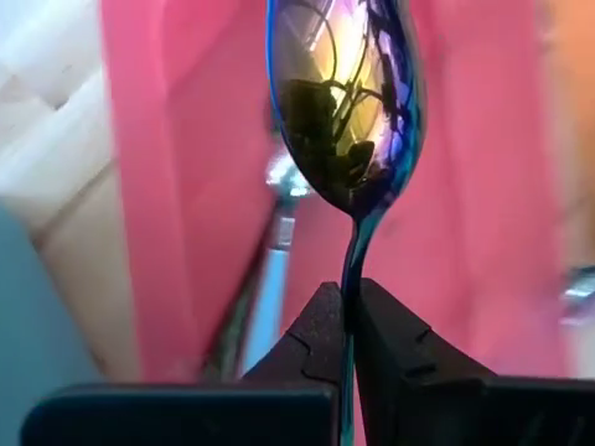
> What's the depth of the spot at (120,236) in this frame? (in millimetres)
Its depth is about 221 millimetres.
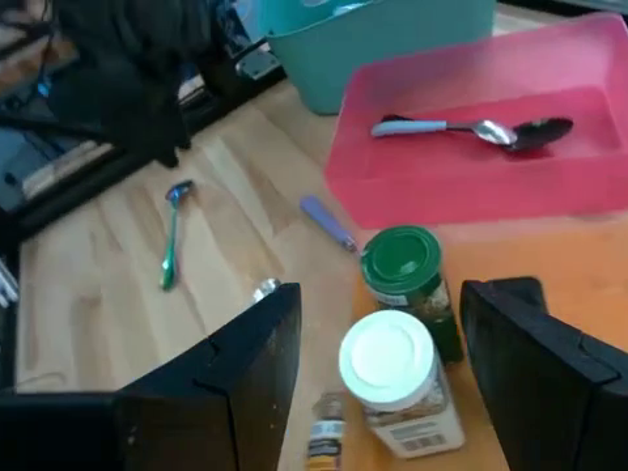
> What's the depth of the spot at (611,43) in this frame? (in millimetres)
Its depth is about 359 millimetres.
